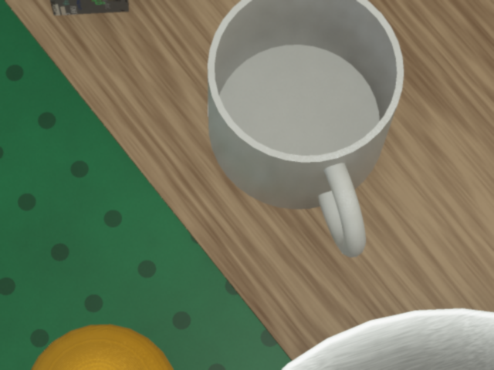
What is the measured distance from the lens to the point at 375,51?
69.8 centimetres

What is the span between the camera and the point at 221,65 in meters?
0.70

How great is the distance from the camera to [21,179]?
2.382 ft

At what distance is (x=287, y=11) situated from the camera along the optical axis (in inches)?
27.59

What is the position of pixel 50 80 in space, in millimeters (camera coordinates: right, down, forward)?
(-97, -52, 741)

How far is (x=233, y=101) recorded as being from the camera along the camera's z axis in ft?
2.40

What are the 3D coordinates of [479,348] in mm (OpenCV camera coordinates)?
(107, 75, 688)

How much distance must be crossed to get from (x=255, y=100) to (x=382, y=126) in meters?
0.10

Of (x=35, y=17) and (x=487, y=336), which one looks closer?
(x=487, y=336)

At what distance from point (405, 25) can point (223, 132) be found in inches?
5.21

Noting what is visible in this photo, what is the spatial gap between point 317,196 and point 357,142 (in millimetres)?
59

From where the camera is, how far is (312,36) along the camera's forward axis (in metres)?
0.73

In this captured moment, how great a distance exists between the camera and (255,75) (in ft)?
2.42

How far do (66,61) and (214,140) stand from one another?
0.299 ft

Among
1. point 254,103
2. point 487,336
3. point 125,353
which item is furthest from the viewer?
point 254,103

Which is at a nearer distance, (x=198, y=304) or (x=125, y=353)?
(x=125, y=353)

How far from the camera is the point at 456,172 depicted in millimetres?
729

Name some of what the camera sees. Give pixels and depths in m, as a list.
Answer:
- mug [304,104]: 0.733 m
